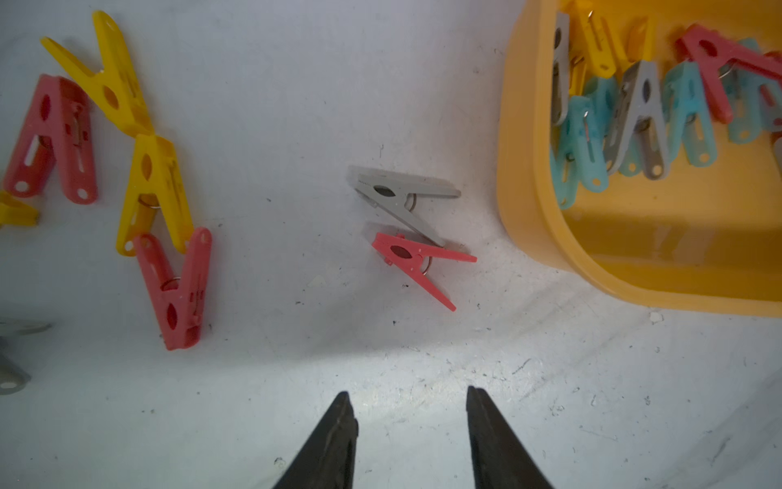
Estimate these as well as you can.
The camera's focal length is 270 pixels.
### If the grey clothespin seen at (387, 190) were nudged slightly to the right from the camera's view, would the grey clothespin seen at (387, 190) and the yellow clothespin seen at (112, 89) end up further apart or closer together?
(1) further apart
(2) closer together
(1)

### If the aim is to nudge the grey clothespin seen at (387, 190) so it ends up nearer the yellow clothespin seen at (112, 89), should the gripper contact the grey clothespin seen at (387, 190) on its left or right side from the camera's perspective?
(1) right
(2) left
(1)

